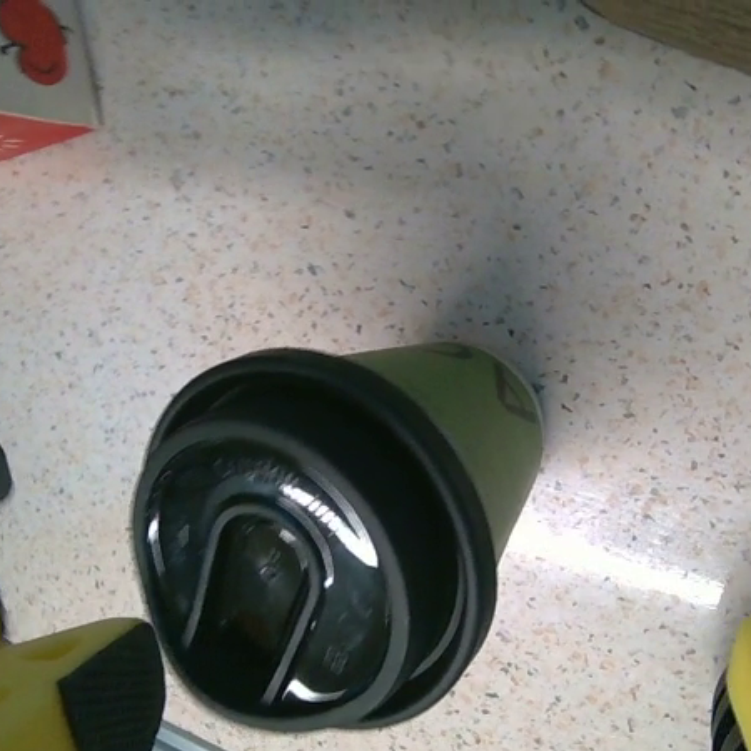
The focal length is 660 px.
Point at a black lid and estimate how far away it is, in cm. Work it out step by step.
Position in the image: (319, 568)
Endpoints: (267, 354), (354, 724)
Size in the image = sqrt((354 - 267)^2 + (724 - 354)^2) = 380 px
Actual size ≈ 7.8 cm
Depth = focal length * actual size / size in the image = 660 * 7.8 / 380 = 13.5 cm
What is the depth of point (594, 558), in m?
0.234
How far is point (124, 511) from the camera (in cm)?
32.6
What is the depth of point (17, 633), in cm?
39.1
